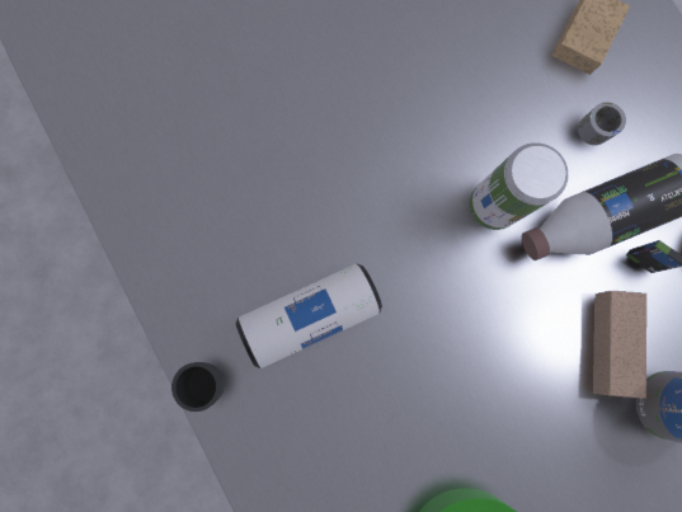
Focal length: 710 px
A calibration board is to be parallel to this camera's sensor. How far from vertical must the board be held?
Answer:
81°.
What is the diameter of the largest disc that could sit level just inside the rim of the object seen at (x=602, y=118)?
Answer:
2.6cm.
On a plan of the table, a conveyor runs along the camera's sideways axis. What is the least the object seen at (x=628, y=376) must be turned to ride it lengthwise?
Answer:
86°.
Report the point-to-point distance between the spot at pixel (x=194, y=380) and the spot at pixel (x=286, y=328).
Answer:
11.1cm.
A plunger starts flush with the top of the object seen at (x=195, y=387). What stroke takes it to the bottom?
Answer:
6.1cm.
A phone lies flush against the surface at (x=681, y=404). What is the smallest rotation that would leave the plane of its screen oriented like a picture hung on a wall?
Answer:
0°.
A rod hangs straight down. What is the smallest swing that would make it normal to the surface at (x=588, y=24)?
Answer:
0°.
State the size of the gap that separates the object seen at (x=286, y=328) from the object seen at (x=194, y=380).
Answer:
3.1cm.
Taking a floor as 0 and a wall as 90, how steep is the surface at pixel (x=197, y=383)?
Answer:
1°.
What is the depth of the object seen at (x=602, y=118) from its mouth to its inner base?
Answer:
2.7cm.
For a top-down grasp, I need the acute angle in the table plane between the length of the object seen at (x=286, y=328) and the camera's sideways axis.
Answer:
25°.
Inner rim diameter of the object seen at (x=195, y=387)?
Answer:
3.6cm.
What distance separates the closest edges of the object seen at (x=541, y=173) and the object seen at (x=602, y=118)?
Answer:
9.0cm.
